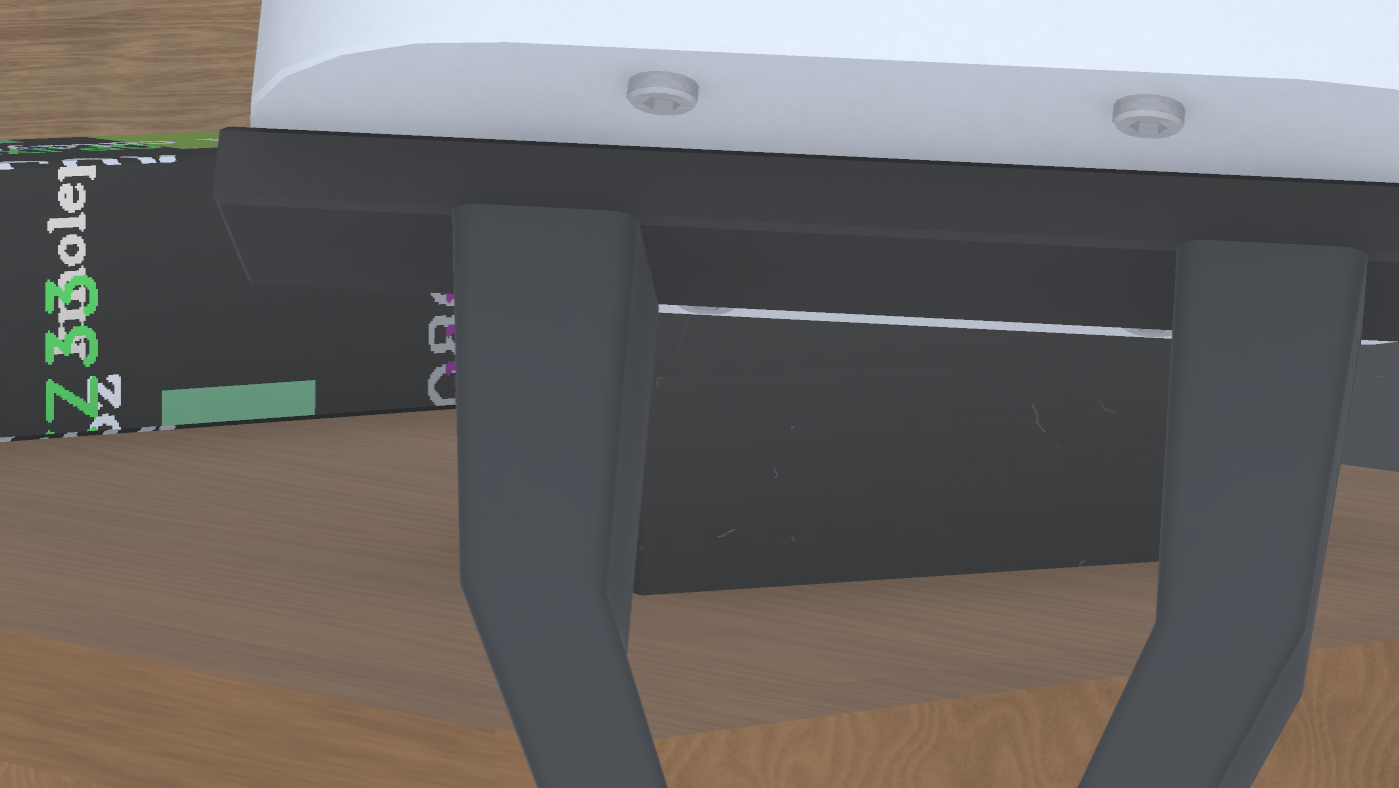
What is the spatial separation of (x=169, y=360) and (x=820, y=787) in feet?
0.929

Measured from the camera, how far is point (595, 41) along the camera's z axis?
0.433 m

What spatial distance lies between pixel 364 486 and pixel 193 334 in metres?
0.075

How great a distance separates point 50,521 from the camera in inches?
33.69

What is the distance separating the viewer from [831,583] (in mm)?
804

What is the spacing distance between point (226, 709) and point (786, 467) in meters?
0.103

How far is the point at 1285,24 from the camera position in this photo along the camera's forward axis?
429mm

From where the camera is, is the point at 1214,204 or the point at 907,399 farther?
the point at 907,399

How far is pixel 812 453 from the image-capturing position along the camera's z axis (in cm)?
80.1

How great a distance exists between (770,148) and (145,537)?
40.2 centimetres

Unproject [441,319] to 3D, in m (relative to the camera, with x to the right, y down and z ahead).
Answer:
(-0.041, -0.012, 0.989)

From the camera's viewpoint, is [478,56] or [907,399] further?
[907,399]

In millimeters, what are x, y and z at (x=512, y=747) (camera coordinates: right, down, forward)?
(-20, 39, 684)

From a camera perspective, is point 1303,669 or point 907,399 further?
point 907,399

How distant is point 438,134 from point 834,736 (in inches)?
10.05

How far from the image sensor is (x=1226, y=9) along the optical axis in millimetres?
430

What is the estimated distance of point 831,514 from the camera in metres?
0.803

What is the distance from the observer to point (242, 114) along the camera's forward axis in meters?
4.326

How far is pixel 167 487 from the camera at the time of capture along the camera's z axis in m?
0.893

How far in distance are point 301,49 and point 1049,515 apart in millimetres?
386

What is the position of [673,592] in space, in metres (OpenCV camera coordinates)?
(-0.003, 0.025, 0.793)
